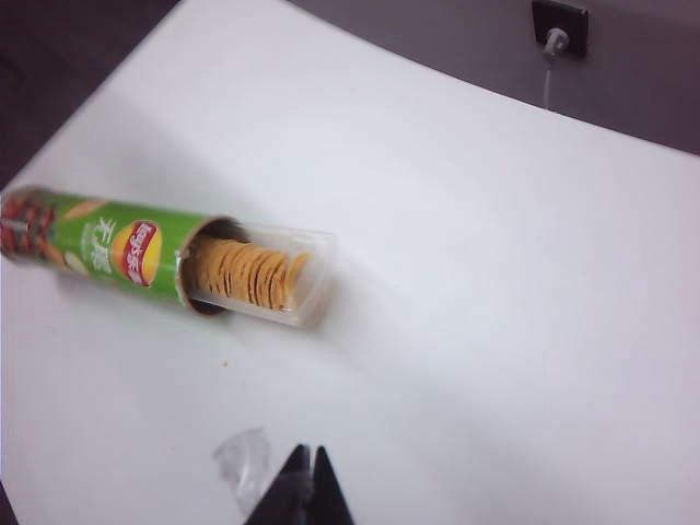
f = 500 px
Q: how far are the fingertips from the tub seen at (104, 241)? approx. 28.7 cm
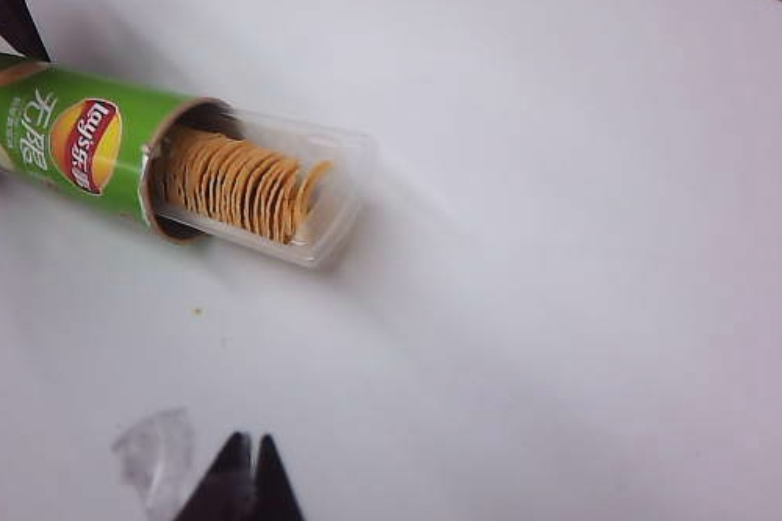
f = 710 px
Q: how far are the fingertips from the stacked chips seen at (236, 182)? approx. 20.3 cm
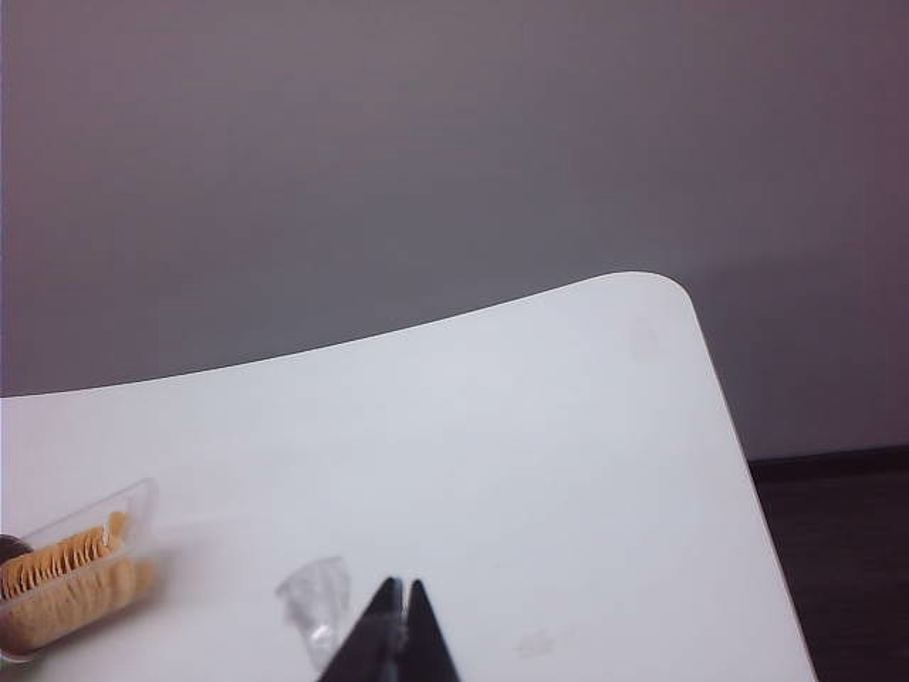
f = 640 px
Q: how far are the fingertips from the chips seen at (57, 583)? approx. 32.6 cm
